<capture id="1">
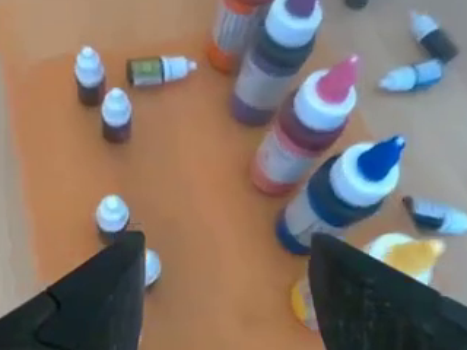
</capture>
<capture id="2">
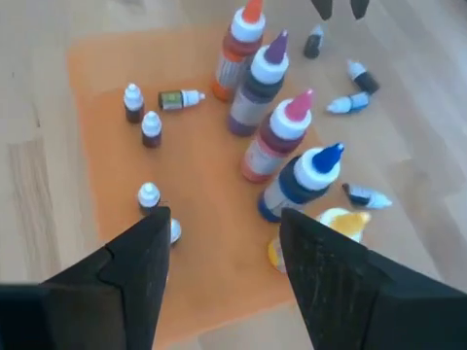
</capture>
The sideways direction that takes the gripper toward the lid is left.
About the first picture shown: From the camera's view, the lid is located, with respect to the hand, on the left.
